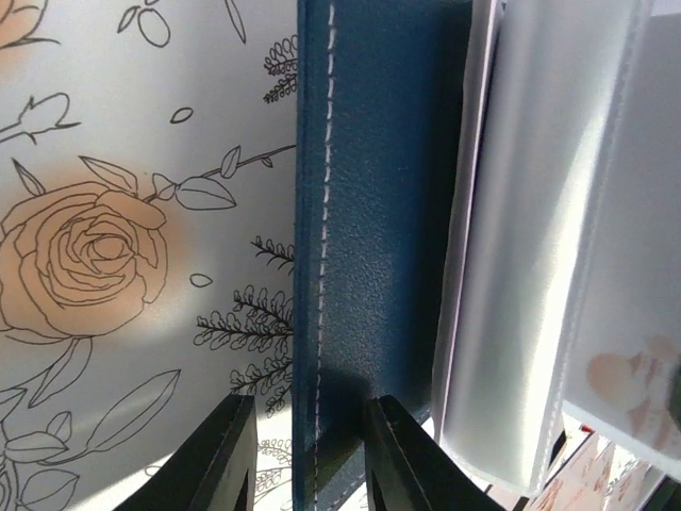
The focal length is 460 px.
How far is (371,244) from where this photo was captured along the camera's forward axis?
0.273 feet

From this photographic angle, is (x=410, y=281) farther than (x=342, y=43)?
Yes

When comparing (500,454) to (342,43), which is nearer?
(342,43)

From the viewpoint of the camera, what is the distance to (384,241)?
8.6 cm

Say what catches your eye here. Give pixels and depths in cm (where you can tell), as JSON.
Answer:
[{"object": "pale panel", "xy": [661, 244]}, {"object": "peach-coloured motif", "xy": [633, 385]}, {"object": "card holder", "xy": [379, 213], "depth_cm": 8.3}]

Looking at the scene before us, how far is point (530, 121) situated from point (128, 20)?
0.209ft

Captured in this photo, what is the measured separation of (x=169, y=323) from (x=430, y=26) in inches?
2.75

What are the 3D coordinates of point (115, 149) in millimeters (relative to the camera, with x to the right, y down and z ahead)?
(-35, -17, 70)

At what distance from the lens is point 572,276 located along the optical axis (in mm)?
82

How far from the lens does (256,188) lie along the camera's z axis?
0.089 meters

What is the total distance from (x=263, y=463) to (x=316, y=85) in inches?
3.44

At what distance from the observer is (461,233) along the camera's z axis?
0.293 ft

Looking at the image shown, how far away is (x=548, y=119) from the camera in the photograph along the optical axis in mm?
73

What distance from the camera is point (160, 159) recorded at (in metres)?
0.075

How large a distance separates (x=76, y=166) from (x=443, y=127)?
0.212 feet

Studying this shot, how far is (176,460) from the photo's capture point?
64 millimetres

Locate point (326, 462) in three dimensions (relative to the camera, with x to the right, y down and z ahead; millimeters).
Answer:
(-3, 41, 91)
